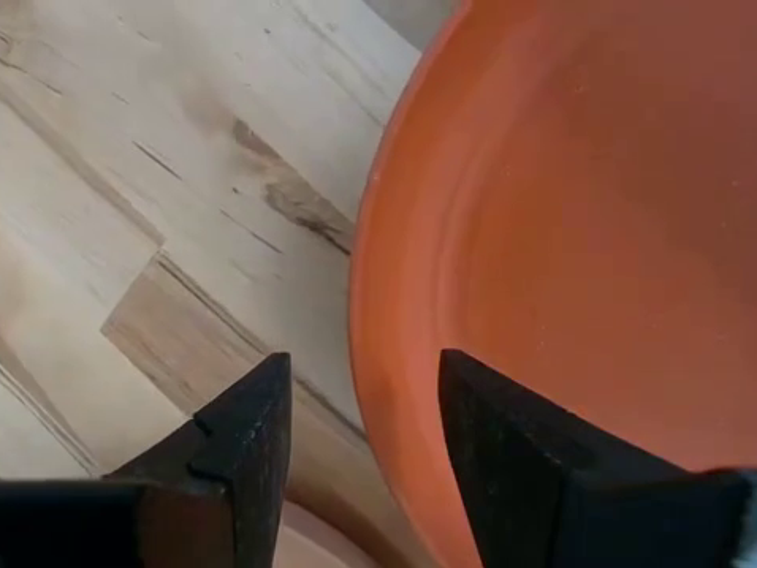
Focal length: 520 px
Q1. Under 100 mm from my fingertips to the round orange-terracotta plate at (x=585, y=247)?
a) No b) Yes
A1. b) Yes

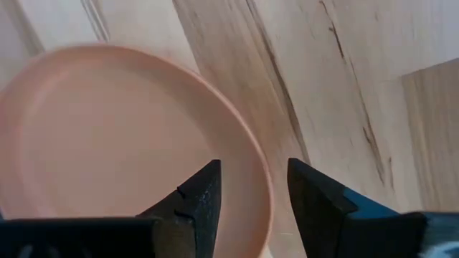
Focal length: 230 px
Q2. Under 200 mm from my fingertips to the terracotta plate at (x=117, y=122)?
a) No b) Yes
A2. b) Yes

